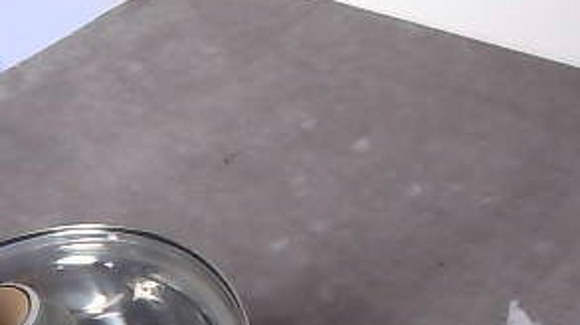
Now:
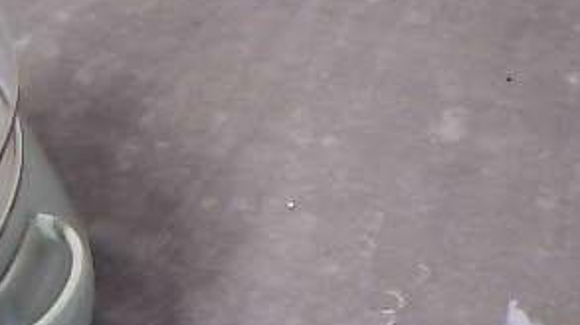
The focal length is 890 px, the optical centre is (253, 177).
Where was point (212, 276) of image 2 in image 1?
out of view
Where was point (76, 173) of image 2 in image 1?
out of view
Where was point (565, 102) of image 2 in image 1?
out of view
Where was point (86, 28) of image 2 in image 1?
[338, 244]
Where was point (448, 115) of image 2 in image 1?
out of view
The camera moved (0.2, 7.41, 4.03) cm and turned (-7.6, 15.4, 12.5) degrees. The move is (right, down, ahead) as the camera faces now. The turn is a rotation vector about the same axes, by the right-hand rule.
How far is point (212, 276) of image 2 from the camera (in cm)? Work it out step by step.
In image 1: out of view, so can't triangulate
Depth ~ 49.6 cm
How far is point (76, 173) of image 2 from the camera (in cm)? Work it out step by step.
In image 1: out of view, so can't triangulate
Depth ~ 55.9 cm
